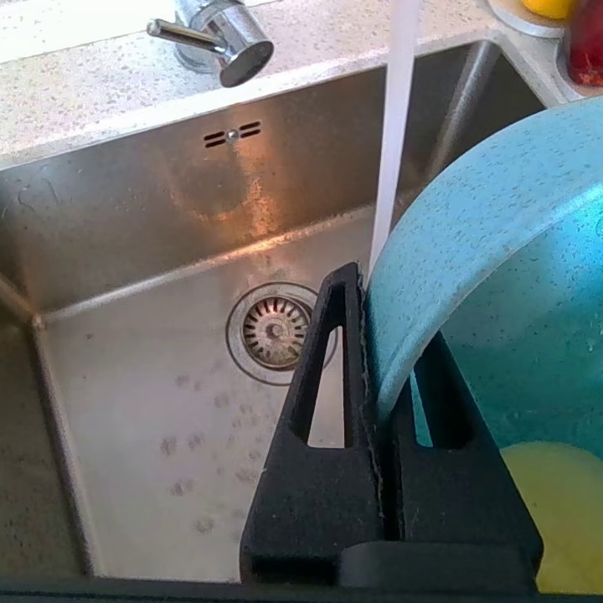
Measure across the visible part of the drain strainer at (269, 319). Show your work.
Actual size: about 11.4 cm
Edge pixels: (252, 377), (281, 282)
Size in pixels = sqrt((281 - 252)^2 + (377 - 282)^2) = 99 px
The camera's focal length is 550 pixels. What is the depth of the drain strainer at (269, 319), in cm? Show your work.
Distance from the camera = focal length * actual size / size in pixels = 550 * 11.4 / 99 = 63.3 cm
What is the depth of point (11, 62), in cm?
44.3
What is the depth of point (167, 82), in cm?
44.3
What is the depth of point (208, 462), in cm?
53.5
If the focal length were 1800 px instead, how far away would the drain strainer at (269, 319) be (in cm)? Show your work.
Distance from the camera = focal length * actual size / size in pixels = 1800 * 11.4 / 99 = 207.3 cm
